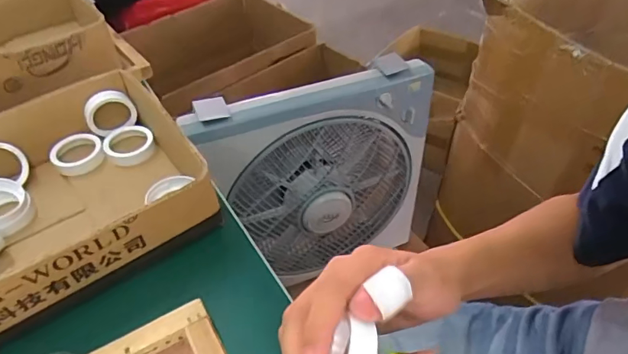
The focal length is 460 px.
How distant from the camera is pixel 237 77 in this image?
3.715ft

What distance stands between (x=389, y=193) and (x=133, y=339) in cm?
52.0

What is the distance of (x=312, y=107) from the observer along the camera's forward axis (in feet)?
2.03

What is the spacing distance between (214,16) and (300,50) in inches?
13.78

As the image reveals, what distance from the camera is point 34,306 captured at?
0.36 meters

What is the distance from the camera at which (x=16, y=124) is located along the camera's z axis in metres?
0.52

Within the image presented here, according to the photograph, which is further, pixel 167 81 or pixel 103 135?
pixel 167 81

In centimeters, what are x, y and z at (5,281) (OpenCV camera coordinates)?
(-22.0, 7.4, 32.9)

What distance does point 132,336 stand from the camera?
0.36 m

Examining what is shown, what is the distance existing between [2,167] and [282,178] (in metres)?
0.34

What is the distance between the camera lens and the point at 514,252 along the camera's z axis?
393mm

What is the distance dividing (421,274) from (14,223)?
395mm

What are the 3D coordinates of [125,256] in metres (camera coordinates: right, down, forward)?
(-0.160, 0.067, 0.393)

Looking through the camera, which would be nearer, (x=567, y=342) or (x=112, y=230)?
(x=112, y=230)

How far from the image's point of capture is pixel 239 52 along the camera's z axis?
1630 mm

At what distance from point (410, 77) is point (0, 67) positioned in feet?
1.69

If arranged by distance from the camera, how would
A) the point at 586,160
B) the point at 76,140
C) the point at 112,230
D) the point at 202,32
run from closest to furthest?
the point at 112,230 → the point at 76,140 → the point at 586,160 → the point at 202,32

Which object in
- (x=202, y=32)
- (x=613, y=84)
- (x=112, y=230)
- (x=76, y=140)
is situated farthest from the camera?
(x=202, y=32)

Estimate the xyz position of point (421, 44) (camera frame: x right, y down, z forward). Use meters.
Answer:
(0.384, -0.470, 1.648)

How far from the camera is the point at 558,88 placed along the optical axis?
2.136ft

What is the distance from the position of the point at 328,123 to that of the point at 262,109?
0.10 m

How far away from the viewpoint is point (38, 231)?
455 mm
